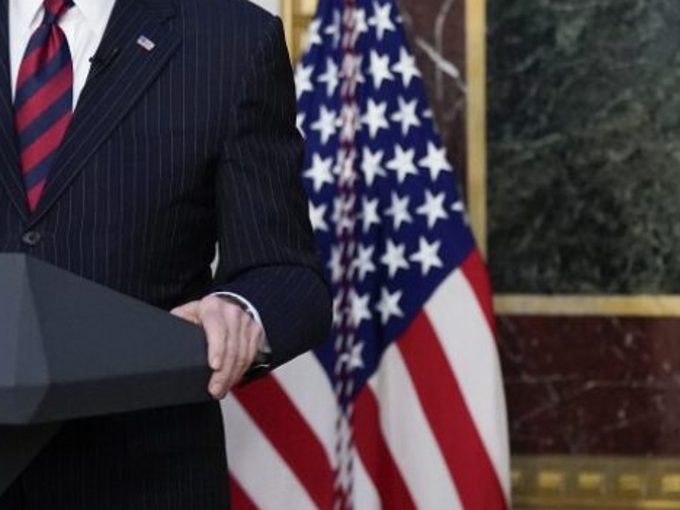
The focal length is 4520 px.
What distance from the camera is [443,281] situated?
8302 mm

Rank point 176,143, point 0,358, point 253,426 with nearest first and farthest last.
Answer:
point 0,358 < point 176,143 < point 253,426

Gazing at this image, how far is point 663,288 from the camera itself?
8.95 meters

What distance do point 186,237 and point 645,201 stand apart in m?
4.03

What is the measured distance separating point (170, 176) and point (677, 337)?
4139mm

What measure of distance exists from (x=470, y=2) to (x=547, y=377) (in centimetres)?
77

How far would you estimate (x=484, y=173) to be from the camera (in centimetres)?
907

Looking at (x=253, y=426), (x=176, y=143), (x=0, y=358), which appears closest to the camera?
(x=0, y=358)

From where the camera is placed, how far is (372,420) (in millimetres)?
8297

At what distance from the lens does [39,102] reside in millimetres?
5002

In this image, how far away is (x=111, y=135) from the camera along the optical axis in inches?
192

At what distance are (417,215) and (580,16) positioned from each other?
830 millimetres

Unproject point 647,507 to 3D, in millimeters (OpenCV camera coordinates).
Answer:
(604, 497, 8909)

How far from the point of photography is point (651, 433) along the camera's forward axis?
8.95 meters

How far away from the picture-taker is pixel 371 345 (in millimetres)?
8279

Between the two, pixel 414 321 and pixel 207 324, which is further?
pixel 414 321

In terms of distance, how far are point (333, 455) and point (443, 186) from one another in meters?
0.54

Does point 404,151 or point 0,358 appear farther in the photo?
point 404,151

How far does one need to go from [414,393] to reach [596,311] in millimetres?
803

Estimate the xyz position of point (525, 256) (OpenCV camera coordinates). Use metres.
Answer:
(0.37, 0.00, 9.05)

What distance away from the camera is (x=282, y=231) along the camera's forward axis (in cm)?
495

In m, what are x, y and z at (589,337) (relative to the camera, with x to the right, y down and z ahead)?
(0.50, 0.16, 9.00)

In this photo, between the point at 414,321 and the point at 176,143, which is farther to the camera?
the point at 414,321
